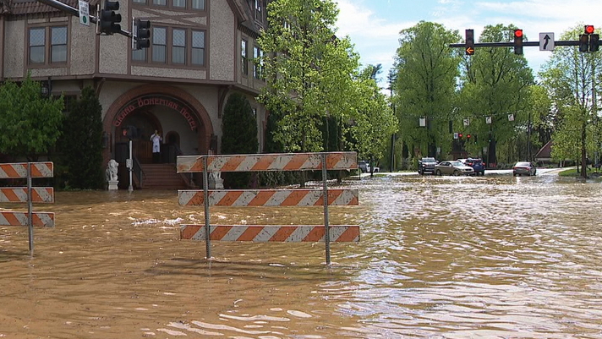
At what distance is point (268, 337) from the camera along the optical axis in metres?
5.50

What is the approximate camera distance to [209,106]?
31270mm

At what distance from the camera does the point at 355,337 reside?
5.51m

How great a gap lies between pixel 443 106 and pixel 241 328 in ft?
209

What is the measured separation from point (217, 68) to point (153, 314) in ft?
82.1

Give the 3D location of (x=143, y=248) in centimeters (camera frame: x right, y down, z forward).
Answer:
(-251, 126, 1068)

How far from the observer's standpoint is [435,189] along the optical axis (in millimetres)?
31366

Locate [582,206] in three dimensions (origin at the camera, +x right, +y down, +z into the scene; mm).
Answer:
(8248, 1081, 20086)

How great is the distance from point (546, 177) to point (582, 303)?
48387 millimetres

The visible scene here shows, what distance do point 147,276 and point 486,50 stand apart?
6611cm

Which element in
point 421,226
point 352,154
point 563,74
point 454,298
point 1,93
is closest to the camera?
point 454,298

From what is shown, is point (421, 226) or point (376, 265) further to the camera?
point (421, 226)

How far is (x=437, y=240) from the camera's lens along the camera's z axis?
1198 cm

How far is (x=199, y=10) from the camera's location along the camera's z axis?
30455 mm

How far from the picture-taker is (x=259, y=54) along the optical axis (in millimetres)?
36440

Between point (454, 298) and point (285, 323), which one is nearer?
point (285, 323)

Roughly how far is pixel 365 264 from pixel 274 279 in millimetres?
1689

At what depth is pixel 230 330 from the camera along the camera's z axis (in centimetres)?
570

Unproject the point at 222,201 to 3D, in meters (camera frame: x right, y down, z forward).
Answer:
(-1.09, 0.45, 9.39)

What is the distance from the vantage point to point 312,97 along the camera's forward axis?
31.7 meters

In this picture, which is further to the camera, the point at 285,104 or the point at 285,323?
the point at 285,104

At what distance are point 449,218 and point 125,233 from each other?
7691 mm

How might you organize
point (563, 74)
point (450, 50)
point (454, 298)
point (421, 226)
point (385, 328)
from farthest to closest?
point (450, 50) → point (563, 74) → point (421, 226) → point (454, 298) → point (385, 328)
